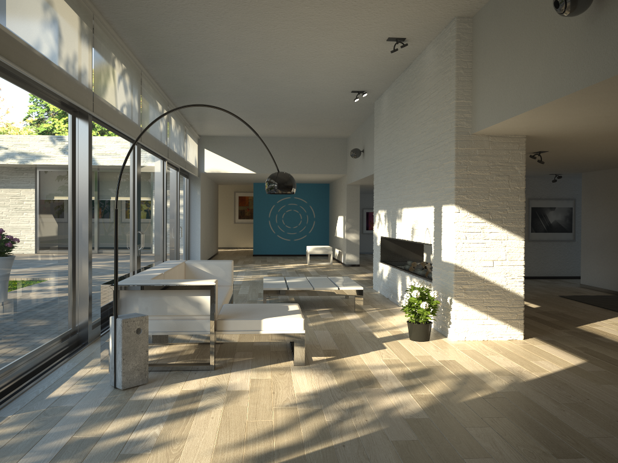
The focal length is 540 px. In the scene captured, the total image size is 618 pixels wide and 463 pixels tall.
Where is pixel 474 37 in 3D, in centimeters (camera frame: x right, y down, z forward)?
(154, -174, 497)

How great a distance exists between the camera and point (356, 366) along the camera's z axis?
13.7ft

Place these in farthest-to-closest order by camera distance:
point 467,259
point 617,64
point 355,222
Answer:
point 355,222 > point 467,259 > point 617,64

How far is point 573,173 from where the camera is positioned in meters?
9.34

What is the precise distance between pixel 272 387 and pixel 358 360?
97 centimetres

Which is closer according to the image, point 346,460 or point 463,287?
point 346,460

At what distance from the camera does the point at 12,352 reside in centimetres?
366

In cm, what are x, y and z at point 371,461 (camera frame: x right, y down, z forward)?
(30, 112, 253)

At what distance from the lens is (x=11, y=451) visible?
261 centimetres

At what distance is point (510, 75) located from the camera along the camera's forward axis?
4.23 metres

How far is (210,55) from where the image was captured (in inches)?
246

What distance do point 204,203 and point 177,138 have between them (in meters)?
4.02

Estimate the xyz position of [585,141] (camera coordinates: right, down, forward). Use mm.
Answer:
(2837, -850, 5499)

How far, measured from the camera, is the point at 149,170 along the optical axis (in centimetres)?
751

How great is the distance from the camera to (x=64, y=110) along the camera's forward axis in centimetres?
456

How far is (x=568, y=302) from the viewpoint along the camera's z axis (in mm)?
7453

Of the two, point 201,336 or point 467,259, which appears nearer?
point 201,336

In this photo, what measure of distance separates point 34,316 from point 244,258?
1121cm

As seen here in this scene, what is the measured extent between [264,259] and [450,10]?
1066 centimetres

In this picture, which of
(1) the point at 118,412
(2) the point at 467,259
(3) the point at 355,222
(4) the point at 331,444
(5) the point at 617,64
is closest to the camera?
(4) the point at 331,444

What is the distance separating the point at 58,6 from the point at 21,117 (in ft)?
3.05

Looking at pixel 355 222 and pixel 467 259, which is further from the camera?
pixel 355 222

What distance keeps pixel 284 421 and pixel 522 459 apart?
1251 millimetres
